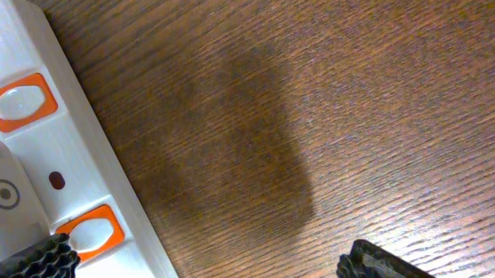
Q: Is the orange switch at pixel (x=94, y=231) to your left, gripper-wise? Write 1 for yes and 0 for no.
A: 1
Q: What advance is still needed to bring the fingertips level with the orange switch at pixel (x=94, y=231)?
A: The orange switch at pixel (x=94, y=231): 12 mm.
